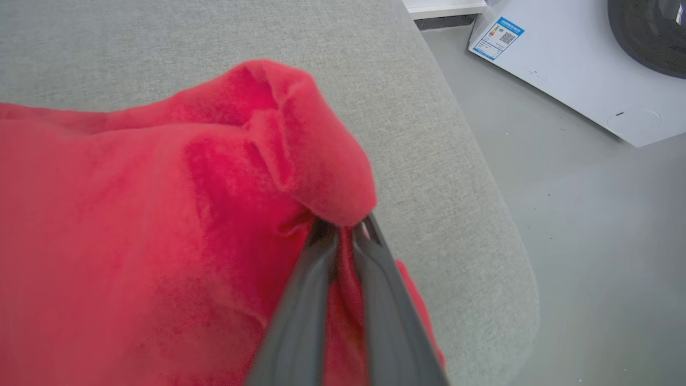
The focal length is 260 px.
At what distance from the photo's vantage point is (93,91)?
0.158 m

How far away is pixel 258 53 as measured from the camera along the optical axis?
18.9 centimetres

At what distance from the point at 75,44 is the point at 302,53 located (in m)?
0.154

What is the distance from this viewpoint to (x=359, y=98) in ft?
0.615

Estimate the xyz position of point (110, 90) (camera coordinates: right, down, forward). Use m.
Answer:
(-0.147, -0.063, 0.160)

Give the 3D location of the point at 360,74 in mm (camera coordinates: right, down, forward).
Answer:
(14, -86, 195)

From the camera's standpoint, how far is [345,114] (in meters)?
0.181

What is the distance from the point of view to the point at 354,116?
0.182m

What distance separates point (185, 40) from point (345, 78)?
11.6cm

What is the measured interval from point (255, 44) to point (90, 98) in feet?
0.367

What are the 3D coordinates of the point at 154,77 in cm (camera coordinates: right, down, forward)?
(-12.4, -7.4, 16.8)

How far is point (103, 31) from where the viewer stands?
17.3 centimetres

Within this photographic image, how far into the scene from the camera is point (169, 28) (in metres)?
0.182

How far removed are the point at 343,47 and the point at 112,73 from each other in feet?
0.522

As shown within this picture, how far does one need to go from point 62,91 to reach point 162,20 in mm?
82

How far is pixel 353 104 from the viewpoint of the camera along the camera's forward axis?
186mm

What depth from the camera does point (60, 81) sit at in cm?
15.6

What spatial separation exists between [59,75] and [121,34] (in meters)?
0.048
